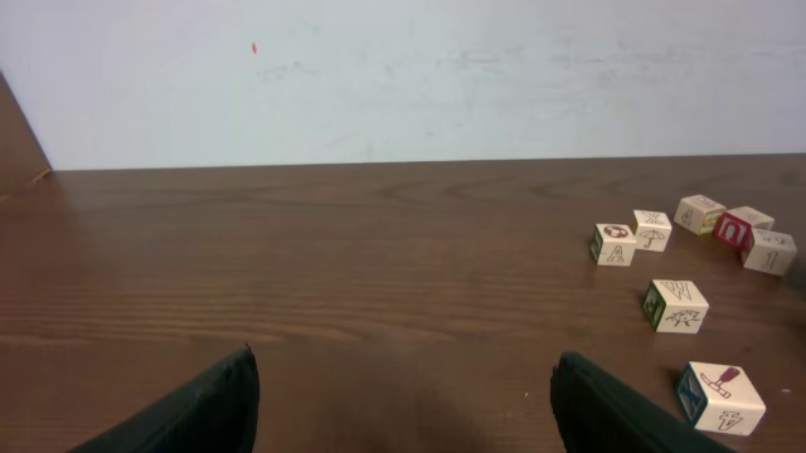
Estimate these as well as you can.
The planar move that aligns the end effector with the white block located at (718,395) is 18.4 centimeters right and 12.1 centimeters down.
